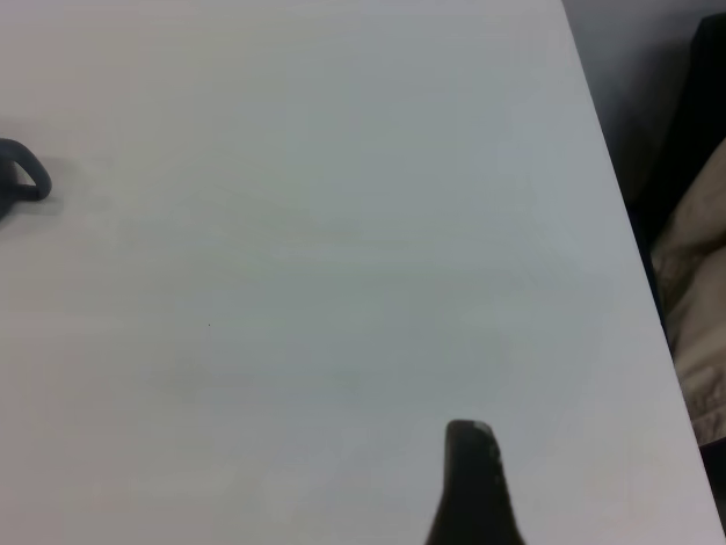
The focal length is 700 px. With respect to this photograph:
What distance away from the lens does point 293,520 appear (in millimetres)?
449

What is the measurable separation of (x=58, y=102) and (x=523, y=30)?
44.8cm

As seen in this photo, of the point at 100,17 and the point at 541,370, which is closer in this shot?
the point at 541,370

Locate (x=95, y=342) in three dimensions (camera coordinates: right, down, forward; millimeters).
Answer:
(-193, 51, 510)

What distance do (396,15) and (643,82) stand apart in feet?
1.549

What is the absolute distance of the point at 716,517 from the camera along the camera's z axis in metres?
0.461

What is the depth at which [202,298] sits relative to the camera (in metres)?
0.534

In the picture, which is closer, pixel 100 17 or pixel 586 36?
pixel 100 17

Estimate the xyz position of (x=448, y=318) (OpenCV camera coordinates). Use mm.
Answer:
(64, 35, 533)

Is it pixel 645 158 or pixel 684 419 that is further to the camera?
pixel 645 158

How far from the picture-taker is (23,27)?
68.2 centimetres

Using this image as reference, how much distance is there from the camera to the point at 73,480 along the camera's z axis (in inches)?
17.97

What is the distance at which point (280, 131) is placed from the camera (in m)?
0.628

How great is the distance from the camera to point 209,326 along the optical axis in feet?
1.710

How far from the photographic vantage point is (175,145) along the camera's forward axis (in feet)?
2.013

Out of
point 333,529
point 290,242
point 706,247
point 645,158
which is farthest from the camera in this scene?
point 645,158

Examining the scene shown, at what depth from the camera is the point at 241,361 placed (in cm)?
50.7

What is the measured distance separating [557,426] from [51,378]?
353 millimetres

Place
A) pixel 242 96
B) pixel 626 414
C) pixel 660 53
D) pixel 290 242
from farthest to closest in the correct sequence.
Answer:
pixel 660 53 → pixel 242 96 → pixel 290 242 → pixel 626 414

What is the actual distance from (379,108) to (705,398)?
0.432m

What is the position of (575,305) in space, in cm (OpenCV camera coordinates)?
(16.2, 2.5, 54.3)

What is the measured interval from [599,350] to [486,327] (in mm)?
83

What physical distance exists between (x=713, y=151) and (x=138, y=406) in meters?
0.714
